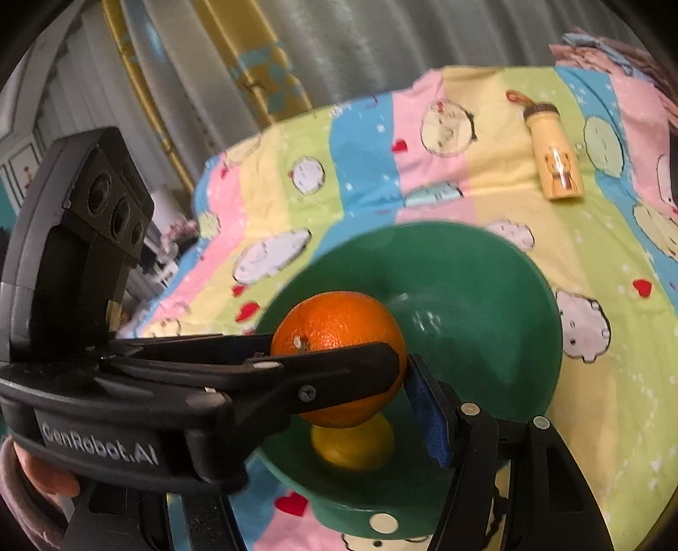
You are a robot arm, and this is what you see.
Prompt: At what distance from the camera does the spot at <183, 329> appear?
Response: Maybe 0.398 meters.

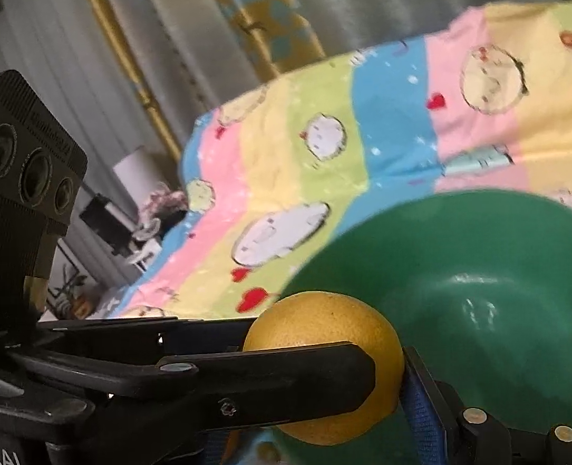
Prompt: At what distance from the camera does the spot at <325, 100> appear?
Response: Maybe 0.490 meters.

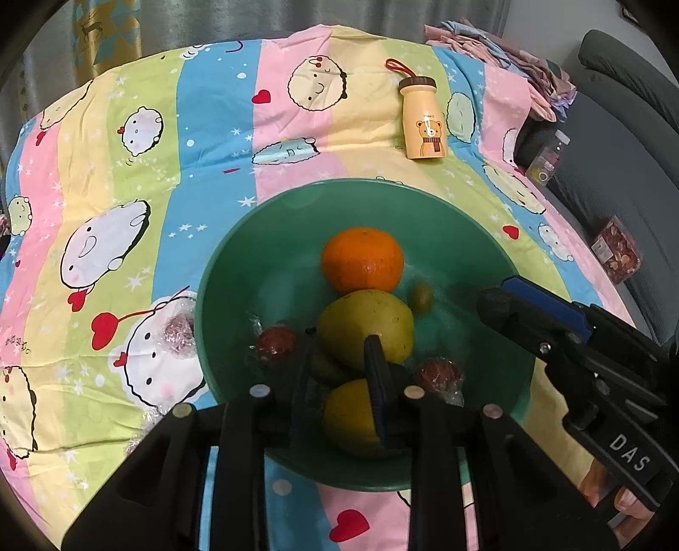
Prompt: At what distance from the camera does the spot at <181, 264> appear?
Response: Maybe 0.222 meters.

